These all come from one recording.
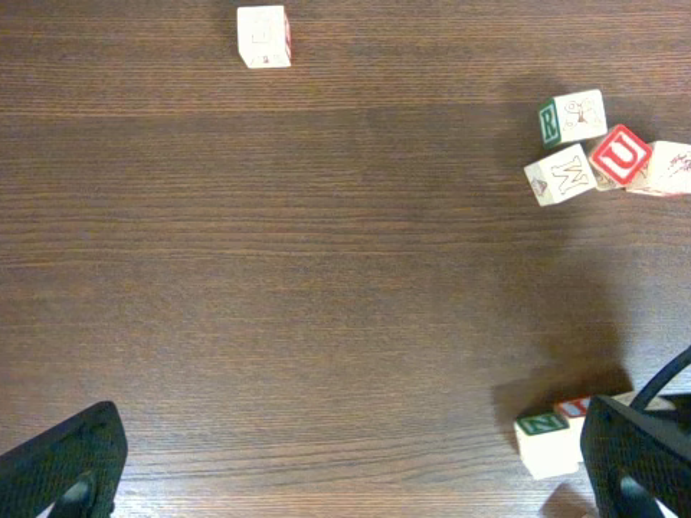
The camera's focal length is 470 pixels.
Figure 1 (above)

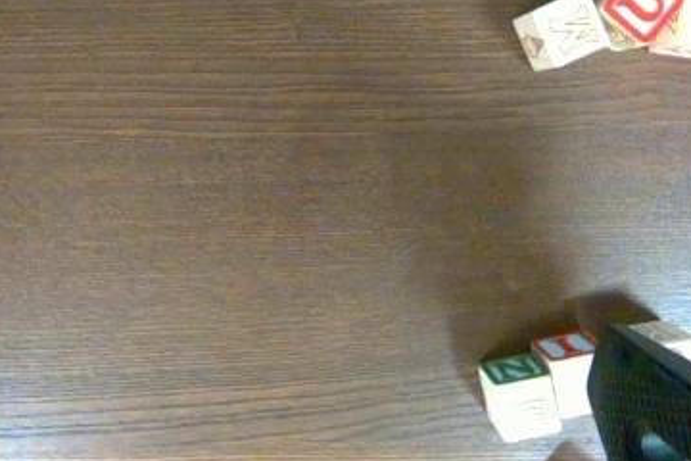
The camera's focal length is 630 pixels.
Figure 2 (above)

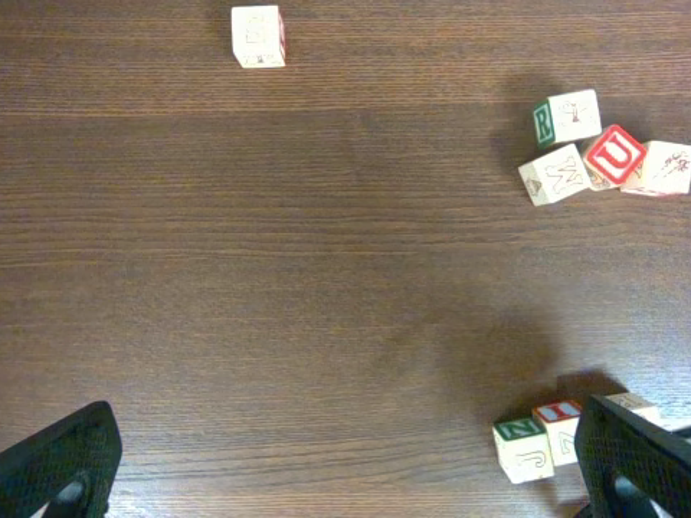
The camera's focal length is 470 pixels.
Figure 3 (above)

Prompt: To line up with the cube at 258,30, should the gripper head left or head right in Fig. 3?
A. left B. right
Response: A. left

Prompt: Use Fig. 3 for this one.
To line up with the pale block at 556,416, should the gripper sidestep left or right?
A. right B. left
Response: A. right

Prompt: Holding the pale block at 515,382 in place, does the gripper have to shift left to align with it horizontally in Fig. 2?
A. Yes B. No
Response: B. No

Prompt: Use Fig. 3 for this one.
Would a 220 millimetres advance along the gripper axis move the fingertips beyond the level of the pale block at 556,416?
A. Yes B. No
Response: A. Yes

